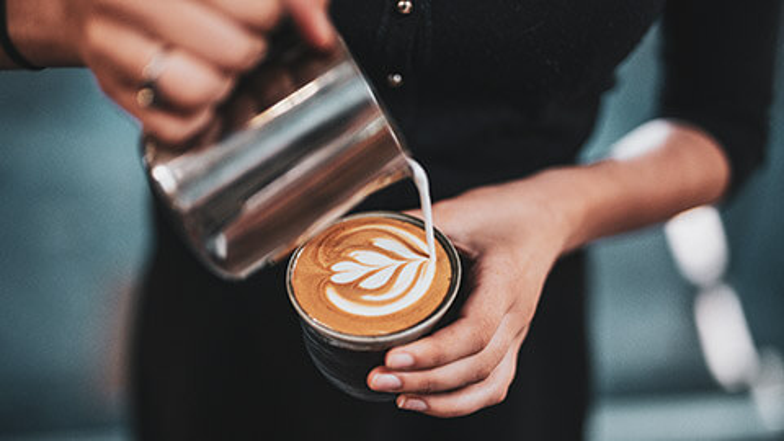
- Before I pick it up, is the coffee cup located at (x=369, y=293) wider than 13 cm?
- nope
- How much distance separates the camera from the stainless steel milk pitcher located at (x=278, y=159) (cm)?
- 44.0 cm
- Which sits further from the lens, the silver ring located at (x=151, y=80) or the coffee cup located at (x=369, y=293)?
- the coffee cup
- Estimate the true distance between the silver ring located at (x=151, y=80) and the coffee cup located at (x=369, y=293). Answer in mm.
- 186 mm
